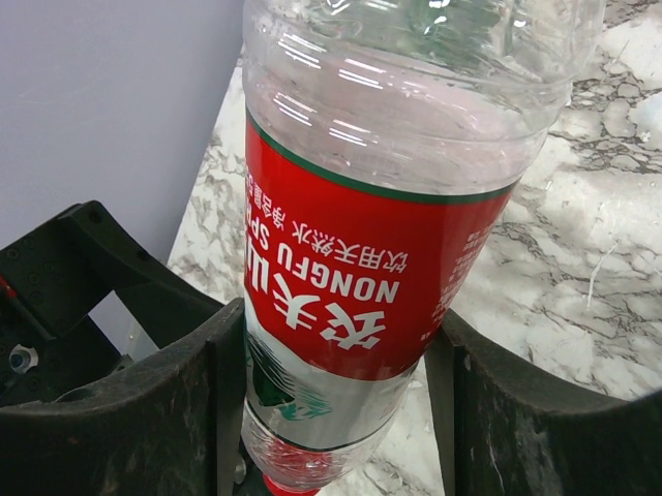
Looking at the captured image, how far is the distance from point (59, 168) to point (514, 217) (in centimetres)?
56.8

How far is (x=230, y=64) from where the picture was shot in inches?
25.62

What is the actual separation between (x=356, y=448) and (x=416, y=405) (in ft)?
0.724

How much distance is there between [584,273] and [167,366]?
25.3 centimetres

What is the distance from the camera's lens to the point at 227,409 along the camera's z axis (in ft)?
0.364

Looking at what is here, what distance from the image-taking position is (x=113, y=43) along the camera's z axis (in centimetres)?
56.8

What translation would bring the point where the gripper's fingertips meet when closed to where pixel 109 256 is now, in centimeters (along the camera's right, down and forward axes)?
(-12.0, -1.5, 9.6)

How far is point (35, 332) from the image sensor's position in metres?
0.231

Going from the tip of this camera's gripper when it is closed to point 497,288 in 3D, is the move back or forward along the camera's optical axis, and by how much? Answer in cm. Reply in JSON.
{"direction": "forward", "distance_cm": 15.3}

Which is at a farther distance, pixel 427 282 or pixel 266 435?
pixel 266 435

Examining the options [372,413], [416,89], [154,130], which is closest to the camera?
[416,89]

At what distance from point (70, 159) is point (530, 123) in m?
0.650

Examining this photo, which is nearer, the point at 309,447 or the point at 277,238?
the point at 277,238

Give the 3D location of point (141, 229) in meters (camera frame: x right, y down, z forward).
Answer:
(-0.286, -0.027, 0.694)

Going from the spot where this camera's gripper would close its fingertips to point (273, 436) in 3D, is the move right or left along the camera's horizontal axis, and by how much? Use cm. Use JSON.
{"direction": "left", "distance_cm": 1.9}

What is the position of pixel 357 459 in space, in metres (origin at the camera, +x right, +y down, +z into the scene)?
(0.009, 0.068, 0.143)

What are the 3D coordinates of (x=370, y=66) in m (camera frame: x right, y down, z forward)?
(0.007, -0.030, 0.074)

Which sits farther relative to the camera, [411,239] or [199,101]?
[199,101]

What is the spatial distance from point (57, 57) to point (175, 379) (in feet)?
1.971

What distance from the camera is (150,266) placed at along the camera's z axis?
0.252m

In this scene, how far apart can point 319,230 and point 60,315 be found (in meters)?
0.203

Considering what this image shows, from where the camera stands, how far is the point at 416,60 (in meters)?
0.073

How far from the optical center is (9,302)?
22.3 centimetres

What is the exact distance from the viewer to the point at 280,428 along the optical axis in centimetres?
12.8

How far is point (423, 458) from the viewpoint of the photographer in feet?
1.078

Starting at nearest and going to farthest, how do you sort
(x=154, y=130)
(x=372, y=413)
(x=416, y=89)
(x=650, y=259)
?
(x=416, y=89) → (x=372, y=413) → (x=650, y=259) → (x=154, y=130)

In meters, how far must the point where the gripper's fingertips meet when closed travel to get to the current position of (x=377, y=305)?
0.056
